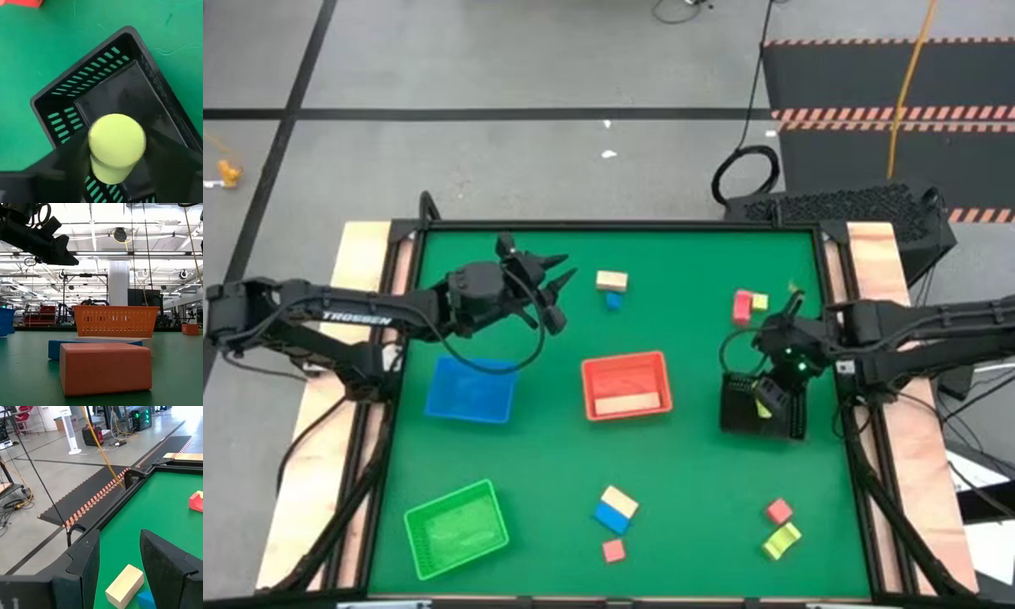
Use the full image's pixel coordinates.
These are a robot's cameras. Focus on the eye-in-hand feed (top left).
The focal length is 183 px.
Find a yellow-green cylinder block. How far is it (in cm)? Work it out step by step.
Location: (114, 143)
Opposite edges: (91, 151), (145, 145)
Apparent size = √((145 − 91)² + (151 − 145)²) = 54 px
Real size ≈ 2.6 cm
Distance = focal length × real size / apparent size = 183 × 2.6 / 54 = 8.8 cm
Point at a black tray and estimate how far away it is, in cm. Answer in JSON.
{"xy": [84, 89], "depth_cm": 19.0}
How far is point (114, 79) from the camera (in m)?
0.185
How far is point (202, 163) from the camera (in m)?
0.061
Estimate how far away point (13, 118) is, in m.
0.250
